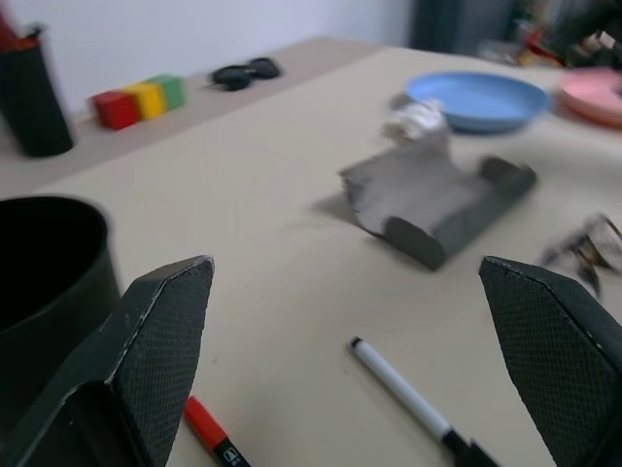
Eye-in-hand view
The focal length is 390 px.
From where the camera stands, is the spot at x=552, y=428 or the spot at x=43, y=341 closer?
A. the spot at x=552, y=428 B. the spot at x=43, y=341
A
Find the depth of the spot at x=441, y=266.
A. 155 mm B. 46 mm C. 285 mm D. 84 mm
C
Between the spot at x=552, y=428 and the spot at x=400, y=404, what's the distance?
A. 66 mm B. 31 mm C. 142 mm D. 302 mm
C
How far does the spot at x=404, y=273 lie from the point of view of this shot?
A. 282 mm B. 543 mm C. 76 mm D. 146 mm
A
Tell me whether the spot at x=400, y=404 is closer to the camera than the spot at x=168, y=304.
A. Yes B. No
B
